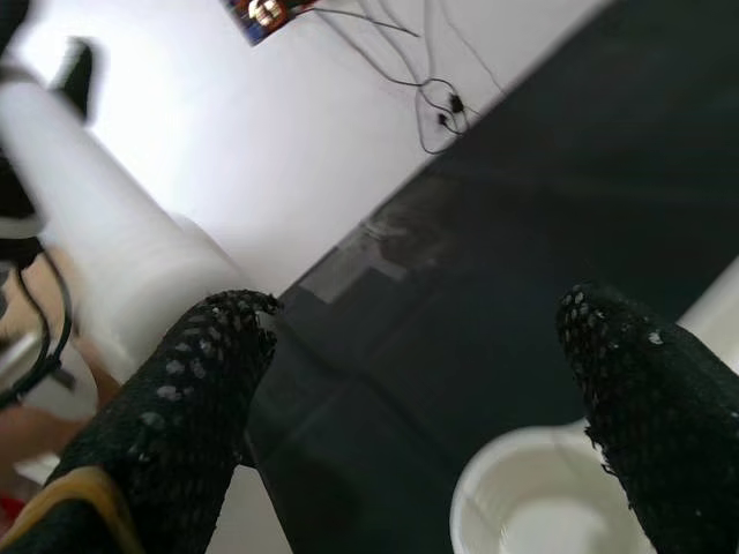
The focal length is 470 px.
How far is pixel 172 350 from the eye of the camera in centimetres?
7.0

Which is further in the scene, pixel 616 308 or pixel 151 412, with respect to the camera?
pixel 616 308

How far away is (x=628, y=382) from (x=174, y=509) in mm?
69

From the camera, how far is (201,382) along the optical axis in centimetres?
6.8

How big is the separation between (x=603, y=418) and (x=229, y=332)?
66 mm

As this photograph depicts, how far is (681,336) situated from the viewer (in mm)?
75

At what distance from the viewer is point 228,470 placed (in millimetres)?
73

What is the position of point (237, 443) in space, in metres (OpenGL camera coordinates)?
(-0.022, -0.029, -0.077)

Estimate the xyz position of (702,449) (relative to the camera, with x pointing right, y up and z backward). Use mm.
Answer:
(43, -23, -61)

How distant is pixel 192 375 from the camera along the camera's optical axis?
0.068 m

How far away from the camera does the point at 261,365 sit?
90 millimetres

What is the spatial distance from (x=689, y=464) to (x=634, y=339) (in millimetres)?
20

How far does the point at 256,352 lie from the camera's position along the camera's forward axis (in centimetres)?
8.8

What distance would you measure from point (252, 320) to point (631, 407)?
2.59 inches

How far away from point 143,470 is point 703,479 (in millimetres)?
71

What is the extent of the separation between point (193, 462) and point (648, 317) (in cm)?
7.5

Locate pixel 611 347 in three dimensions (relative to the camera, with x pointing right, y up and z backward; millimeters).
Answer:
(40, -13, -79)

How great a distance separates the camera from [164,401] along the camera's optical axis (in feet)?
0.204

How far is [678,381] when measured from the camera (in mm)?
67

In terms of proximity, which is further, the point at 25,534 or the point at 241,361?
the point at 241,361

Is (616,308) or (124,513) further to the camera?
(616,308)
